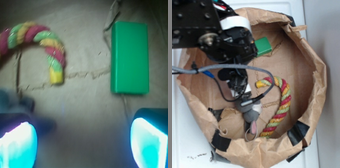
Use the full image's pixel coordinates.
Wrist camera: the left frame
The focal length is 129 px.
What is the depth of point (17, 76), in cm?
13.5
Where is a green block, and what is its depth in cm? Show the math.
Location: (130, 57)
Edges: (111, 57), (148, 57)
Apparent span = 148 - 111 = 37 px
Real span ~ 3.1 cm
Depth = focal length * real span / apparent span = 129 * 3.1 / 37 = 10.8 cm
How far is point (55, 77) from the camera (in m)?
0.119
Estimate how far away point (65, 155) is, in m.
0.119
